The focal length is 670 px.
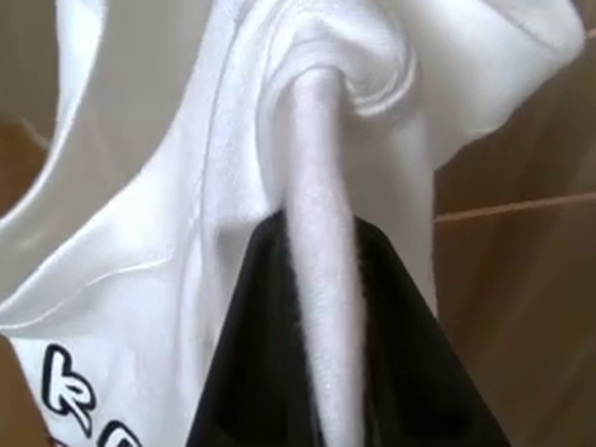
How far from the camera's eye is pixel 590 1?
580mm

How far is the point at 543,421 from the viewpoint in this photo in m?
0.887

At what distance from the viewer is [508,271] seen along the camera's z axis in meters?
0.763

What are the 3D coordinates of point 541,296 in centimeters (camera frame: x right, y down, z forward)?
(26.5, 8.0, 72.7)

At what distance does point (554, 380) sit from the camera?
2.730ft

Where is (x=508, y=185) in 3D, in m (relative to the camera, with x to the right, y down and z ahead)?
(0.237, -0.042, 0.756)

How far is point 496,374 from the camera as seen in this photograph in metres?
0.827

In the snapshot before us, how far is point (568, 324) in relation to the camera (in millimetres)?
759

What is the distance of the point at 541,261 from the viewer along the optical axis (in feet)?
2.273

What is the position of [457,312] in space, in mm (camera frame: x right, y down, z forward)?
(217, 122, 905)

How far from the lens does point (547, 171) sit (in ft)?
2.229

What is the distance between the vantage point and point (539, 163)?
704 millimetres
